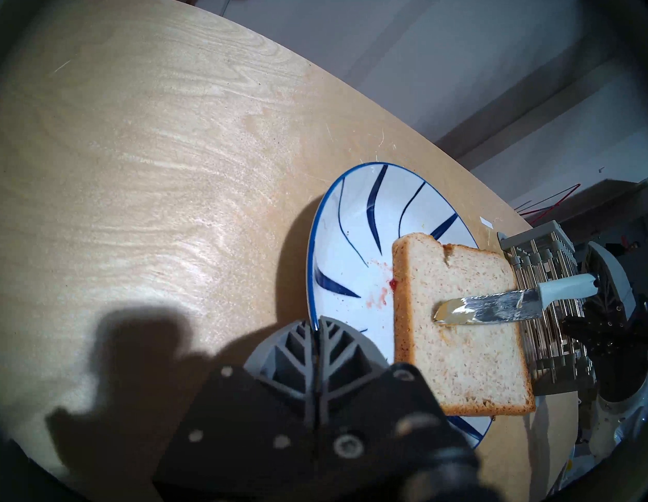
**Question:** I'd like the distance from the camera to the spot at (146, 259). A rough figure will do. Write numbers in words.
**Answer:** Eleven centimetres

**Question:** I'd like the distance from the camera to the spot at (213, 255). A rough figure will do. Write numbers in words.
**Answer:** Thirteen centimetres

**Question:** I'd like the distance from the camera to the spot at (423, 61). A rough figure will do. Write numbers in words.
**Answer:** One hundred nineteen centimetres

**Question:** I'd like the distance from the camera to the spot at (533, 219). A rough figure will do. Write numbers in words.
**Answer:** Three hundred eight centimetres

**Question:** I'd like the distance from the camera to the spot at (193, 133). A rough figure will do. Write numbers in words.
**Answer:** Fourteen centimetres

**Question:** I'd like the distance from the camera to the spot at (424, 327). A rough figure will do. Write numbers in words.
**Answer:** Seventeen centimetres

